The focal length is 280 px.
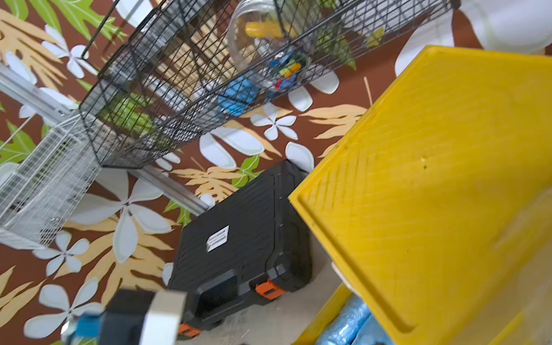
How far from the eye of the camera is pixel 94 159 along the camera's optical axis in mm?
646

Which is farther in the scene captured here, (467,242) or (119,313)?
(119,313)

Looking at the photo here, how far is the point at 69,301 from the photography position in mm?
694

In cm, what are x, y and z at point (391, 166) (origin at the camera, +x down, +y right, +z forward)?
(-0.5, 9.7, 22.4)

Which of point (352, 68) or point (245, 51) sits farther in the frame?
point (352, 68)

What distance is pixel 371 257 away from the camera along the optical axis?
190mm

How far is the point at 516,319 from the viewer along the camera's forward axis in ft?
0.531

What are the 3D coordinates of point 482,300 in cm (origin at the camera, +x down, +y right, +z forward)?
(6.3, 11.0, 13.0)

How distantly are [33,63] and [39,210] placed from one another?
0.293 metres

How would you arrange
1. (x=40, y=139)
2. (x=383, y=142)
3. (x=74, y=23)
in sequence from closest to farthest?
(x=383, y=142) < (x=74, y=23) < (x=40, y=139)

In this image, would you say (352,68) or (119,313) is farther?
(352,68)

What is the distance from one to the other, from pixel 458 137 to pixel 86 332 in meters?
0.285

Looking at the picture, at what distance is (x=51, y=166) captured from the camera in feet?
2.292

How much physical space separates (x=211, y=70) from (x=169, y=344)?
41.5 centimetres

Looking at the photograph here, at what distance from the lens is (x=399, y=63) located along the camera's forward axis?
0.400 m

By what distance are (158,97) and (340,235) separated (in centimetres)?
49.8

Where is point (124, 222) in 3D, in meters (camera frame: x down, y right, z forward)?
(0.135, -0.413, 0.819)

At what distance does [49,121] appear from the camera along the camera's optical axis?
0.749 meters

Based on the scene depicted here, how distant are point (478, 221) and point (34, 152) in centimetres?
84.6

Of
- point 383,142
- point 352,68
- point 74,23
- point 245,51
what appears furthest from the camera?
point 74,23

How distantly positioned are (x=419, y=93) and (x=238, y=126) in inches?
16.71

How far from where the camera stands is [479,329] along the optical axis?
0.143 metres

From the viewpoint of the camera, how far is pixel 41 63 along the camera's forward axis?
65.4cm
